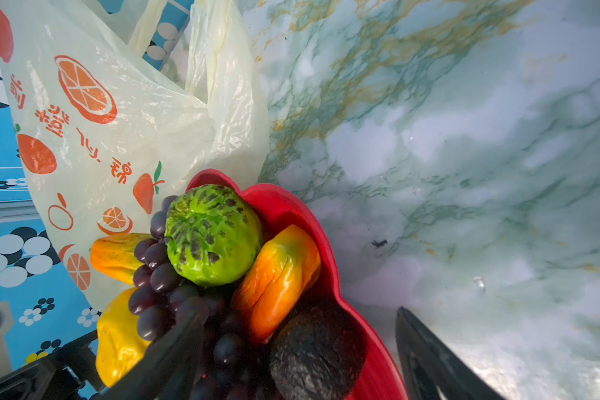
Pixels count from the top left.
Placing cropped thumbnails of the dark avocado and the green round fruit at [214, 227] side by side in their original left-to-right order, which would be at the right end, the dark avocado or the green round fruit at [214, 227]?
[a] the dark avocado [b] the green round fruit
[a]
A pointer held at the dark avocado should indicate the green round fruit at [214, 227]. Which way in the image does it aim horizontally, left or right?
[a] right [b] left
[b]
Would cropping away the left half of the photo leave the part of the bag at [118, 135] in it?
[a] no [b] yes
[a]
